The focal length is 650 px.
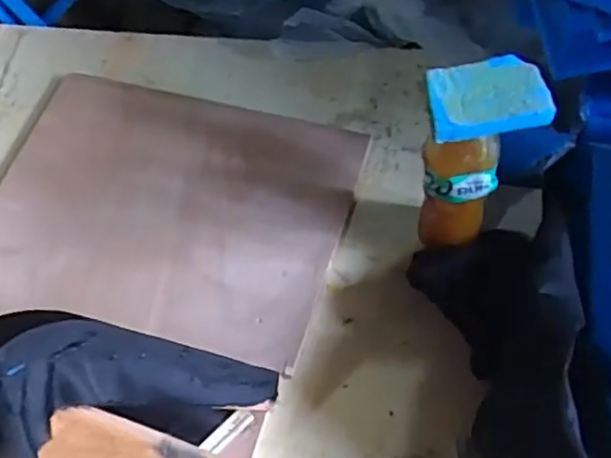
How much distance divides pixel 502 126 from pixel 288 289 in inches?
13.68

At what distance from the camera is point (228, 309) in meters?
0.798

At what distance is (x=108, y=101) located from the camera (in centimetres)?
95.9

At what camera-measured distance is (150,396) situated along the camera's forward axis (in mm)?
432

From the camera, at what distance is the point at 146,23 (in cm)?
130.7

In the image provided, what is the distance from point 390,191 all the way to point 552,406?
40.7cm

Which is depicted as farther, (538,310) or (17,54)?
(17,54)

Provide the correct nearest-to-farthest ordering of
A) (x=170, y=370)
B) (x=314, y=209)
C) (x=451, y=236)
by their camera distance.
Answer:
1. (x=170, y=370)
2. (x=451, y=236)
3. (x=314, y=209)

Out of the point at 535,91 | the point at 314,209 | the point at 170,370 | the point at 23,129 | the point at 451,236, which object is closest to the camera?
the point at 170,370

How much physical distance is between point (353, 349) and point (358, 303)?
0.059 meters

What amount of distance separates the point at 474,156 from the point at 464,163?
0.043 ft

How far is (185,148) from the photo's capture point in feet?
2.994

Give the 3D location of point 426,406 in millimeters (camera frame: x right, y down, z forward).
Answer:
(139, 203, 735)

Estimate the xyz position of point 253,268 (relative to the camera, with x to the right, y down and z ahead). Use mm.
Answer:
(-65, 50, 824)

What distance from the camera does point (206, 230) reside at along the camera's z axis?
2.815ft

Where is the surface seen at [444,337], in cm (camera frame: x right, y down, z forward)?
(16.5, 13.0, 76.4)

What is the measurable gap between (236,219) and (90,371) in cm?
51.7

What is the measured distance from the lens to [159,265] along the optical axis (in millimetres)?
841

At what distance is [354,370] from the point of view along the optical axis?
2.532 feet

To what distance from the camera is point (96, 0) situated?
1.320 m

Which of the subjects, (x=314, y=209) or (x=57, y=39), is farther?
(x=57, y=39)

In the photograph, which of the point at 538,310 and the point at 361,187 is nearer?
the point at 538,310

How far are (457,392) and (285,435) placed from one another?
0.668ft
